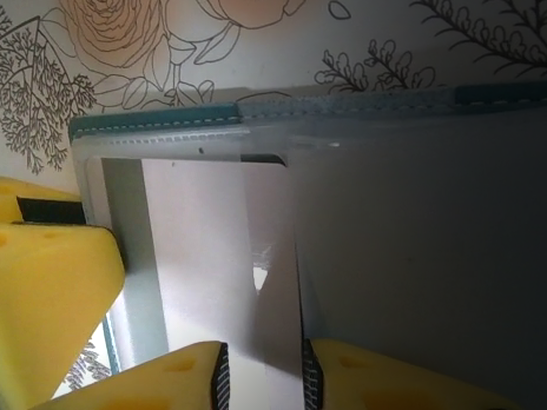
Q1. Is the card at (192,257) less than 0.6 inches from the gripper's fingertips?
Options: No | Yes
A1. No

